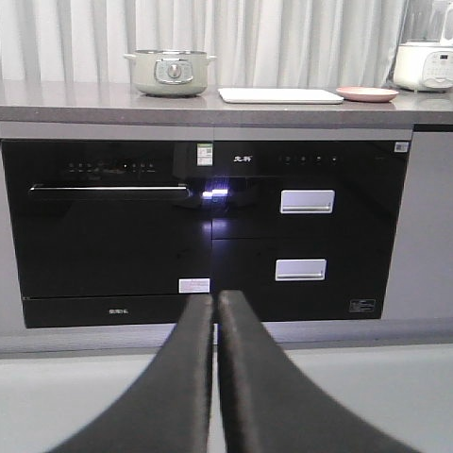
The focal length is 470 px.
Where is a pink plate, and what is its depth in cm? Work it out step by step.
Location: (353, 93)
Edge pixels: (340, 94), (396, 94)
Size in the image = 396 − 340 = 56 px
Actual size ≈ 17.4 cm
Distance = focal length × actual size ÷ size in the image = 470 × 17.4 ÷ 56 = 146.0 cm
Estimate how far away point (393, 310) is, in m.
1.612
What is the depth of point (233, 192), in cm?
140.5
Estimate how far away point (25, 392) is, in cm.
139.5
